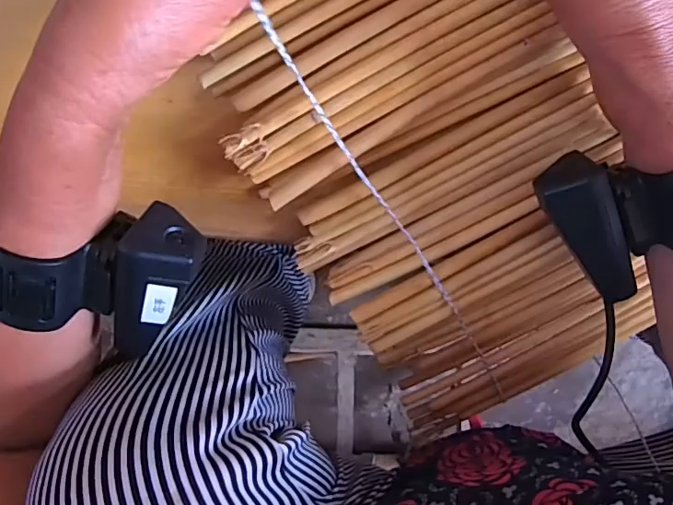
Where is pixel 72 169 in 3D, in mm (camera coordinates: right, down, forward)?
(-90, -27, 176)

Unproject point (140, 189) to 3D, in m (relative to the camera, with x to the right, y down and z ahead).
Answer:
(-0.107, -0.033, 0.296)

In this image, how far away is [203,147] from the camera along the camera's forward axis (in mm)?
289

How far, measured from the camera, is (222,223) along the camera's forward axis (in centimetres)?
30.7

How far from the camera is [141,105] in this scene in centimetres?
27.8

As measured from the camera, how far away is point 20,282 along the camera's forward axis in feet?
0.63

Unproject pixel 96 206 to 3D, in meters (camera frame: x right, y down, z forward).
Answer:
(-0.093, -0.017, 0.206)

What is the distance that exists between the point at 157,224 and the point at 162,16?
0.08m

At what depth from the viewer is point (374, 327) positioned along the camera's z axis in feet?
0.99

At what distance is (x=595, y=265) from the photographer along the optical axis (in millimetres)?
242

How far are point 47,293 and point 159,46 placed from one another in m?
0.10

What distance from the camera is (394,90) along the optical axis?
0.821 feet

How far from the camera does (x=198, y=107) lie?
0.28 m

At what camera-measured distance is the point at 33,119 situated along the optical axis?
0.16 metres

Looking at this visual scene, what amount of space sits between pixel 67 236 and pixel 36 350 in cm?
5.8
